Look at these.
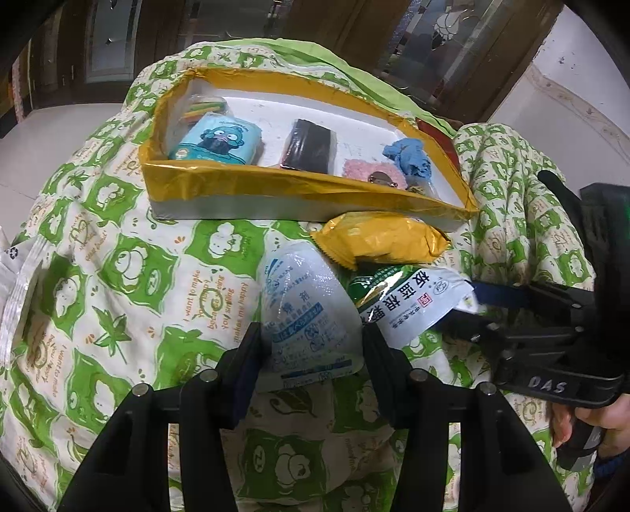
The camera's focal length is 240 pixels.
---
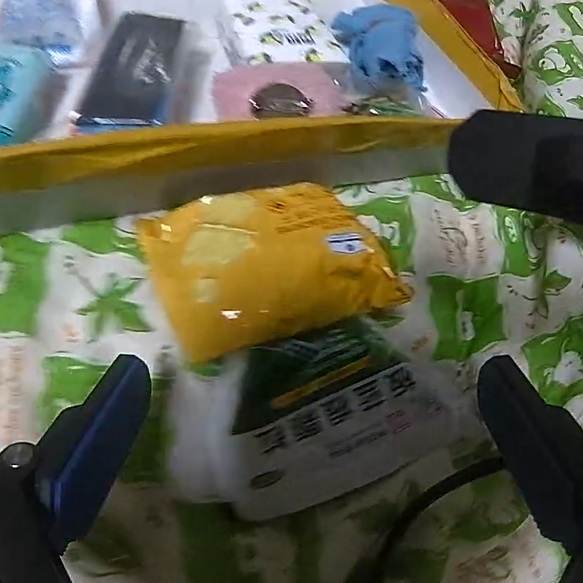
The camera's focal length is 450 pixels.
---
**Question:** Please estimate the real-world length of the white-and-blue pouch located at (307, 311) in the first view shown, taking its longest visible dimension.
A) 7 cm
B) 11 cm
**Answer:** A) 7 cm

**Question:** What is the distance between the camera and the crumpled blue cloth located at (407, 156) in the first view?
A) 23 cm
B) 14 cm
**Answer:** A) 23 cm

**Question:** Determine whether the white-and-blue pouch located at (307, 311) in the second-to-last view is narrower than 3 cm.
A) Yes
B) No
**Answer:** B) No

